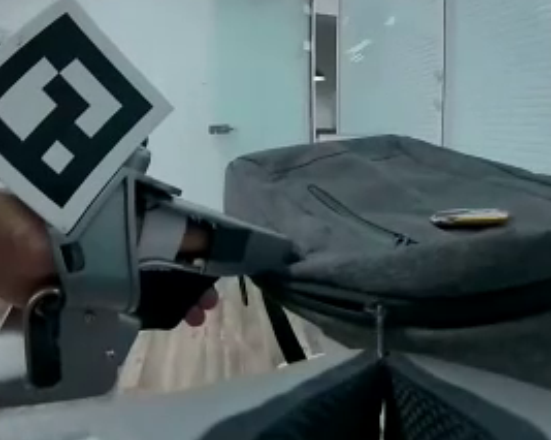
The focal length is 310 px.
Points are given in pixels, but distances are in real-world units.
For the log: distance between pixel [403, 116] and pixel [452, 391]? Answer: about 129.8 centimeters
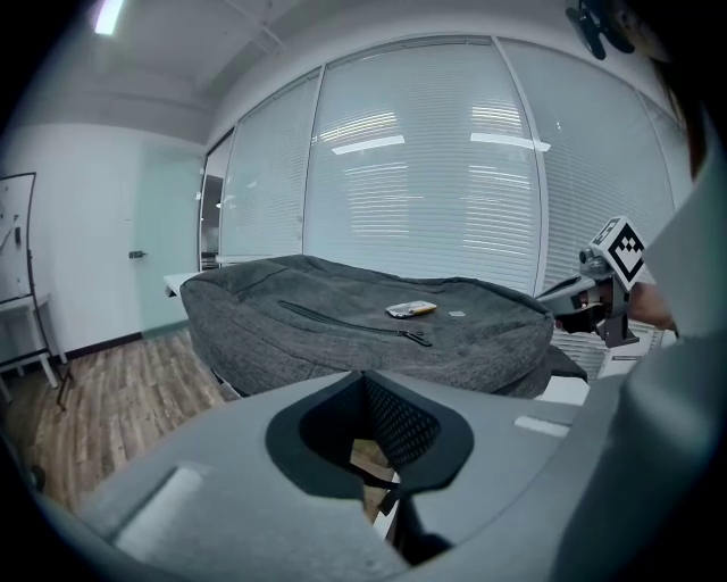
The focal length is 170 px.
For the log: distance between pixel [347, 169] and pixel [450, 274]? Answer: about 69.8 centimeters
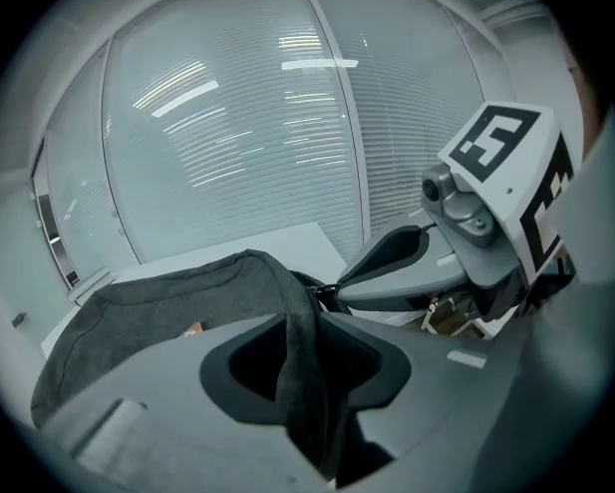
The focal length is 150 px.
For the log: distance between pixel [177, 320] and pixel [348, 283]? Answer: about 23.2 centimeters
